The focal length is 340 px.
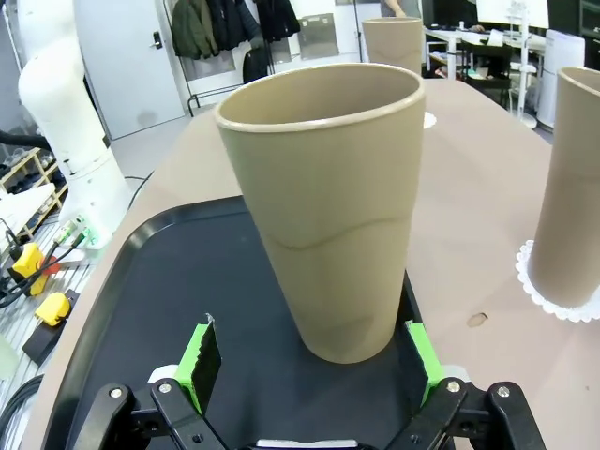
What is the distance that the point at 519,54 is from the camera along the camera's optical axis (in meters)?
2.031

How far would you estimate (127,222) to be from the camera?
1.264 ft

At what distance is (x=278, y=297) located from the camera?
0.256 meters

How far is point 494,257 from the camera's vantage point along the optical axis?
25.1 centimetres

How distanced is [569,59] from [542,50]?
1.482 feet

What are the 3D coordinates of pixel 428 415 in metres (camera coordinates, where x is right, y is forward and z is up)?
(0.034, 0.077, -0.048)

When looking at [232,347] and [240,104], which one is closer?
[240,104]

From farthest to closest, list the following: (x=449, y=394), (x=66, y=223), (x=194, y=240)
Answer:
(x=66, y=223) → (x=194, y=240) → (x=449, y=394)

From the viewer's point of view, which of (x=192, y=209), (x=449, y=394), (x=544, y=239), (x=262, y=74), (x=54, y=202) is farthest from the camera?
(x=262, y=74)

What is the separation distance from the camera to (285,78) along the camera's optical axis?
158mm

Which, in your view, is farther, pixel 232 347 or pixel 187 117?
pixel 187 117

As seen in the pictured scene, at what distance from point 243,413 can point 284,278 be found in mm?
95

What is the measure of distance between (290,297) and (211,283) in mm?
126

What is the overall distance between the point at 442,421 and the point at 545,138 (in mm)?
2865

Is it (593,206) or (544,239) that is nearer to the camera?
(593,206)

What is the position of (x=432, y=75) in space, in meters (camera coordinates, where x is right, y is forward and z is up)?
(1.129, 2.550, 1.381)

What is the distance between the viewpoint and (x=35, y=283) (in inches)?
20.46

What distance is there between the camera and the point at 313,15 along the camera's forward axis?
3.151m

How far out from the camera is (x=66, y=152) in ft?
1.612

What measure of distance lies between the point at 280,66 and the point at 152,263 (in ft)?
12.329

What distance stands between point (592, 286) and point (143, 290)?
0.369m

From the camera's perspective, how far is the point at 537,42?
2065 millimetres

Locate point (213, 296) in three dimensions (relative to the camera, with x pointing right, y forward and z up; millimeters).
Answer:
(-71, 266, -49)
